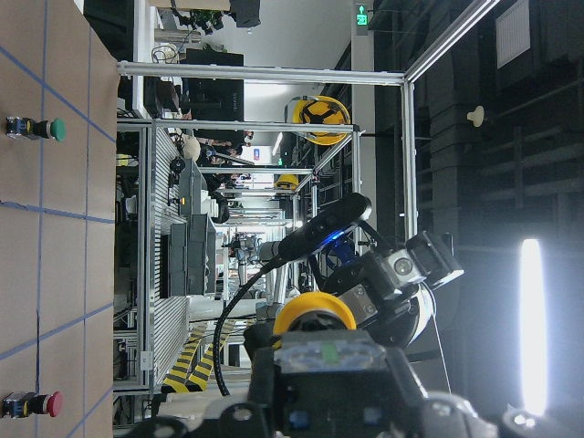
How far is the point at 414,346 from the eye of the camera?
400 mm

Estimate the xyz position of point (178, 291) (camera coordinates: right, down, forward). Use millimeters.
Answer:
(-554, 338, 2020)

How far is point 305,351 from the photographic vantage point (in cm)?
13.5

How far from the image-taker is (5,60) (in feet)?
2.200

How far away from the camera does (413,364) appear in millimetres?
393

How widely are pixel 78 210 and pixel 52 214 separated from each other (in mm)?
141

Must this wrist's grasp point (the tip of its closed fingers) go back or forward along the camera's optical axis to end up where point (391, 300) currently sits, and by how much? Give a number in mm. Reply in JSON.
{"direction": "forward", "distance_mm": 106}

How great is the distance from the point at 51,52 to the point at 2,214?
1.209 ft

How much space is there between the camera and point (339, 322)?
0.588 ft

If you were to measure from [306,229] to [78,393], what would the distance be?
0.897 m

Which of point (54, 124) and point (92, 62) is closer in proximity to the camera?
point (54, 124)

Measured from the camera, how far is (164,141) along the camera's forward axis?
6.831 ft

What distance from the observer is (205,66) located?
4.335ft

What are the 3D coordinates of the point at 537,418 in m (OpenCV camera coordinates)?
(0.058, 0.047, 0.100)

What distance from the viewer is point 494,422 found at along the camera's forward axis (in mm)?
103

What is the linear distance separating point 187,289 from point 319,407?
2006 mm

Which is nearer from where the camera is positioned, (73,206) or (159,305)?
(73,206)

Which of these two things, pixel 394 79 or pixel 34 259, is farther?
pixel 394 79

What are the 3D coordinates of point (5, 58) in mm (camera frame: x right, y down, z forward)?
(-462, -259, 673)

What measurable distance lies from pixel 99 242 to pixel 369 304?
103.4cm

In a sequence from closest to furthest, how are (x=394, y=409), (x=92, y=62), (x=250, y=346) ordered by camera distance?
(x=394, y=409) → (x=250, y=346) → (x=92, y=62)

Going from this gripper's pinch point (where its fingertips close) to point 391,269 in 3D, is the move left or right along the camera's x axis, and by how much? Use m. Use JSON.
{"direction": "right", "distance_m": 0.045}

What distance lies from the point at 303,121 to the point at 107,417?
1.453 m

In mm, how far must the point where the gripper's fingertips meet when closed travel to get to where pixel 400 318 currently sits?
147

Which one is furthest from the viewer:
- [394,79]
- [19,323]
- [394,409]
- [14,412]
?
[394,79]

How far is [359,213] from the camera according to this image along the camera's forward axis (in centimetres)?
34.5

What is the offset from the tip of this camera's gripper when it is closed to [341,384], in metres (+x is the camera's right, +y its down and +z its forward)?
(0.002, -0.008, -0.033)
